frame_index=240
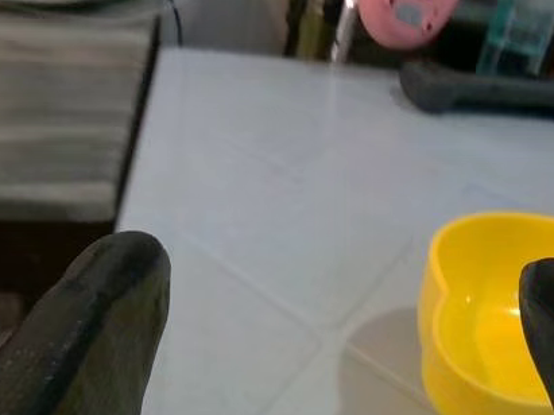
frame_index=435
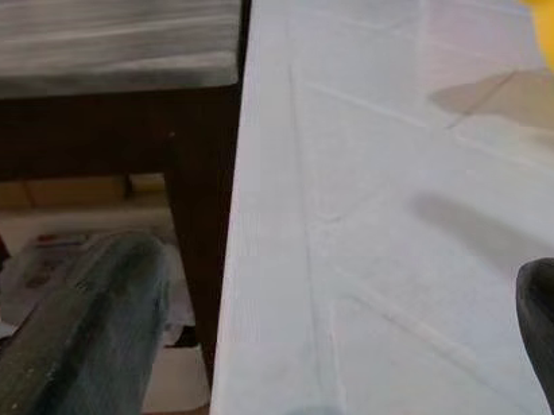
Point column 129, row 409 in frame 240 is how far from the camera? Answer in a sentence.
Point column 129, row 409 in frame 240 sits about 8.1cm away.
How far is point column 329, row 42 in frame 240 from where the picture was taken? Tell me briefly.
Maybe 66.8cm.
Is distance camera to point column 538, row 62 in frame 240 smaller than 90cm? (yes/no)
yes
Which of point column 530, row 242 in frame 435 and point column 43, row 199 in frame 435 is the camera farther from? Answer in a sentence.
Point column 43, row 199 in frame 435 lies farther out.
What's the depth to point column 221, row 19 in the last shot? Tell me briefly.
About 42.8cm from the camera.
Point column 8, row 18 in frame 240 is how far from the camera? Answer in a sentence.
It's about 61.1cm away.
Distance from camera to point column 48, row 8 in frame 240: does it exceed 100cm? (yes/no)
no
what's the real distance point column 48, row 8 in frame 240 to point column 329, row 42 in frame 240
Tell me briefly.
Estimated: 32.3cm.
